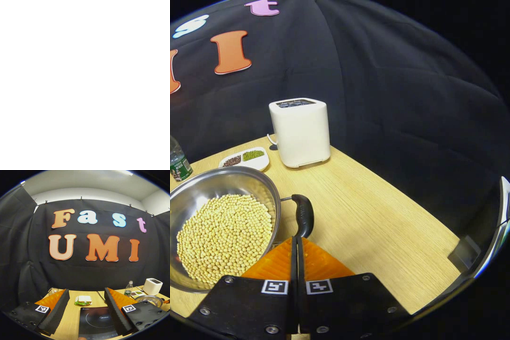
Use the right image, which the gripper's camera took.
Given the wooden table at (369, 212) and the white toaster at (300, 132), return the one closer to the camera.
That would be the wooden table.
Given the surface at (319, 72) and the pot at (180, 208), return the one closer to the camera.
That would be the pot at (180, 208).
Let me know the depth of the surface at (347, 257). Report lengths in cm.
About 16.9 centimetres from the camera.
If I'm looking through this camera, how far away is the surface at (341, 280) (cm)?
Approximately 6.5 centimetres.
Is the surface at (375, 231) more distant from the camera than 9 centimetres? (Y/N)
Y
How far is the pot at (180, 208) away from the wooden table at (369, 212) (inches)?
approx 13.7 inches
